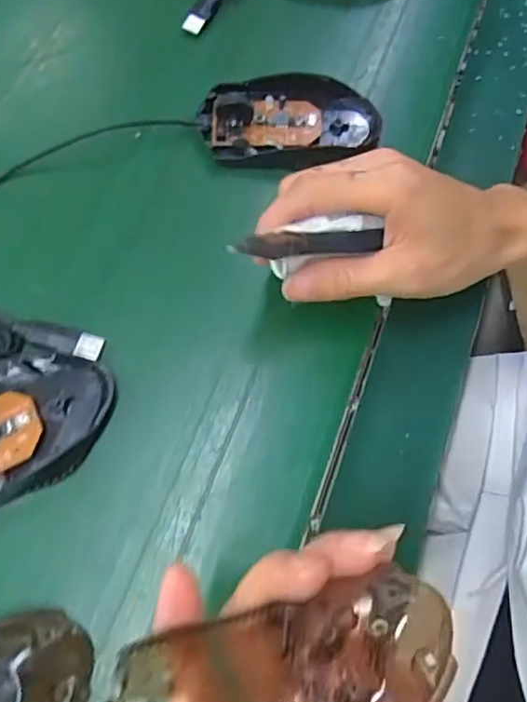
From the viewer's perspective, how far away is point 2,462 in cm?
31.7

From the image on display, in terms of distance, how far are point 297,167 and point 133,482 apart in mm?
200

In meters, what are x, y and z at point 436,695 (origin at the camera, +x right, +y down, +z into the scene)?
(0.056, 0.107, 0.210)

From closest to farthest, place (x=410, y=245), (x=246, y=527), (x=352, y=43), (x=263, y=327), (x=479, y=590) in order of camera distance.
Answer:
(x=410, y=245) → (x=246, y=527) → (x=263, y=327) → (x=352, y=43) → (x=479, y=590)

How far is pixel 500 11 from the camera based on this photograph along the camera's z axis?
1.326ft

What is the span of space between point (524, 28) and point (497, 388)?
0.30 meters

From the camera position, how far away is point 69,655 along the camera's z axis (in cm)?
29.3

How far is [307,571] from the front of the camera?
0.746ft

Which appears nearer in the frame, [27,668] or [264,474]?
[27,668]

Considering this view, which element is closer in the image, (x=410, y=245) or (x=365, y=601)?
(x=365, y=601)

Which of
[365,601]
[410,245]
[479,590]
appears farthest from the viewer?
[479,590]

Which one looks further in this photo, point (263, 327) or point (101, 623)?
point (263, 327)

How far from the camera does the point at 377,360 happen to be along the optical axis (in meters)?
0.33

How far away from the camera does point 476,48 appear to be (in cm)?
39.9

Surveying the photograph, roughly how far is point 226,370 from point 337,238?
0.10 meters

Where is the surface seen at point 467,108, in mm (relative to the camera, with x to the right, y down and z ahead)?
(138, -164, 381)

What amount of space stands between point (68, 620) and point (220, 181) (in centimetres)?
24.1

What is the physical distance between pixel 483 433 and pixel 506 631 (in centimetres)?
14.8

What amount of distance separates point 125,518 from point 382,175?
206mm

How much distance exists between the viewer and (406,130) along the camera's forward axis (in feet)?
1.25

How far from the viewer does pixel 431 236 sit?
0.916 feet

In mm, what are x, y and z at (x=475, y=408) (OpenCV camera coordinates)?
(193, 49, 553)

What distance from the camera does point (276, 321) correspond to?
352 millimetres
